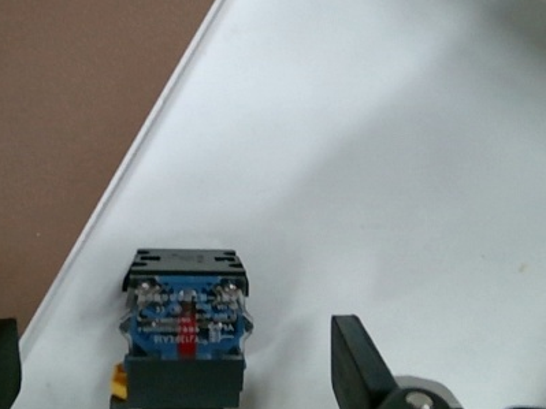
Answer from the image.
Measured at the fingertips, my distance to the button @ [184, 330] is 0.3 inches.
